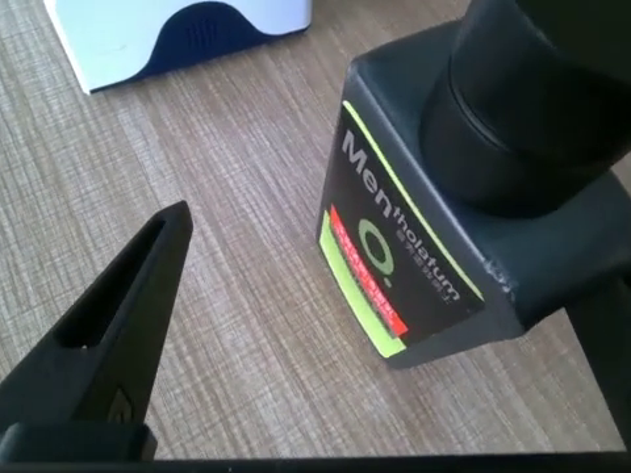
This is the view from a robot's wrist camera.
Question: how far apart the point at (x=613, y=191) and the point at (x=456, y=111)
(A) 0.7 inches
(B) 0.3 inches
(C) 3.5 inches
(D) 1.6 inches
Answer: D

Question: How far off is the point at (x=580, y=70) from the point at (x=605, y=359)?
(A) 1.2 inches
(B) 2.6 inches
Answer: B

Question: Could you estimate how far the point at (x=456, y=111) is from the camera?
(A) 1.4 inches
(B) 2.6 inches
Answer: B

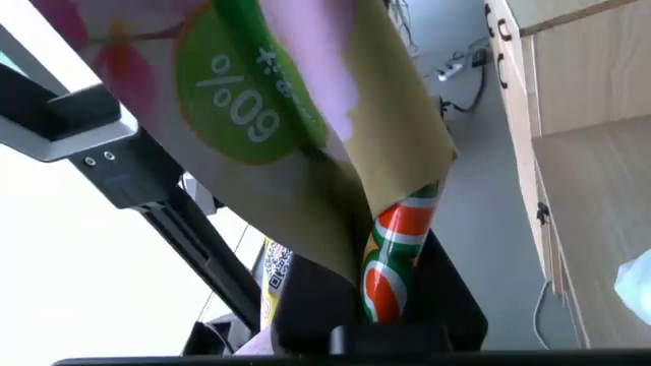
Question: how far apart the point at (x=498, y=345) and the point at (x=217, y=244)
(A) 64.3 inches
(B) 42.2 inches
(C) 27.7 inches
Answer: B

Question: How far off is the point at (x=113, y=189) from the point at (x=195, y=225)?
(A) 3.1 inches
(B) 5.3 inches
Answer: A

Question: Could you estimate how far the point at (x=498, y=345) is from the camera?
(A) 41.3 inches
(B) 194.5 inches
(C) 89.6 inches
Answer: A

